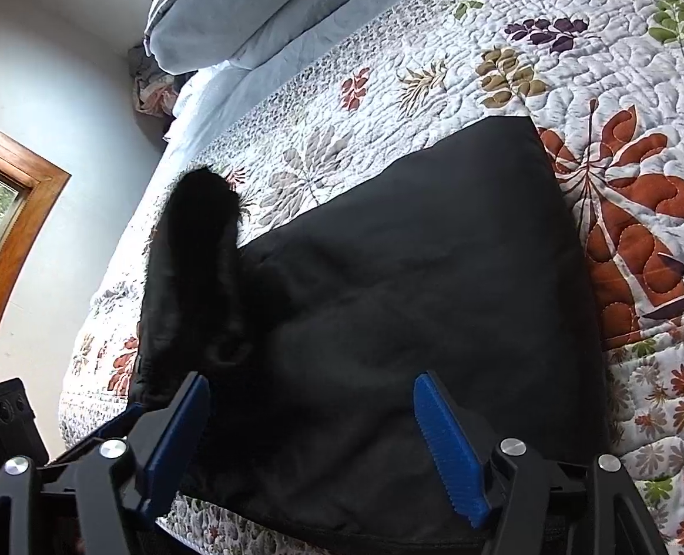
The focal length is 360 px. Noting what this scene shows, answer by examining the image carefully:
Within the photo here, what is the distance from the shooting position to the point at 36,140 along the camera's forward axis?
3.993 ft

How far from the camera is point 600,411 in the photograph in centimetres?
10.2

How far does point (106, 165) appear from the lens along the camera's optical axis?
1531mm

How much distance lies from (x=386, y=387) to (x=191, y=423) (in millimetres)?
84

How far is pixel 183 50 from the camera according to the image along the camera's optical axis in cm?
77.8

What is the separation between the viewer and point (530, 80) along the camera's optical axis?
223mm

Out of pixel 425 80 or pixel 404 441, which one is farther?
pixel 425 80

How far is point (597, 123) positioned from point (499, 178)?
0.099 meters

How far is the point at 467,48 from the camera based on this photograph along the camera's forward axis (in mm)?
298

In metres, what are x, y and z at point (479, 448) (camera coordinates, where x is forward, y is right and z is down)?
(0.075, 0.034, 0.041)

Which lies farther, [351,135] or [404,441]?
[351,135]

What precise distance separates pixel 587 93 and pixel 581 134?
4.2 cm

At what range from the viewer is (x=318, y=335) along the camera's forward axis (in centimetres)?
18.0

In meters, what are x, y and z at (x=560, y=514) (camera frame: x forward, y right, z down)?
(0.060, 0.054, 0.055)

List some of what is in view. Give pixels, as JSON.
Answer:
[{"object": "bed", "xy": [664, 76]}]

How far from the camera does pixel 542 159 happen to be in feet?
0.516

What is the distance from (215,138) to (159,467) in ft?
2.871

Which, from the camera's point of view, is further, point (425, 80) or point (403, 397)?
point (425, 80)
